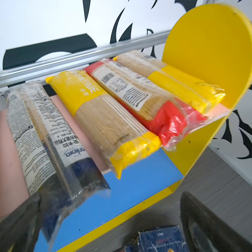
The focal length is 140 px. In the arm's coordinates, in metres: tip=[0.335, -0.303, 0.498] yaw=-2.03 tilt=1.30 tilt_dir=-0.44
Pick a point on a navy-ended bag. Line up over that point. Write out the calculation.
Navy-ended bag: at (56, 139)
Where the gripper would land: (111, 221)
Error right in the image ≈ -0.072 m
Error up in the image ≈ 0.090 m
Image right, in the arm's axes = (cos(yaw), sin(yaw)) = (cos(-2.03), sin(-2.03)) = (-0.443, -0.896)
Image up, in the arm's axes = (-sin(yaw), cos(yaw)) = (0.896, -0.443)
Move = error right · image right + error up · image up = -0.072 · (-0.443, -0.896) + 0.090 · (0.896, -0.443) = (0.113, 0.025) m
New position = tip + move = (0.335, -0.303) + (0.113, 0.025) = (0.448, -0.278) m
Length of the move = √(0.113² + 0.025²) = 0.116 m
Lined up to begin with (within 0.02 m)? 0.116 ≥ 0.02, so no
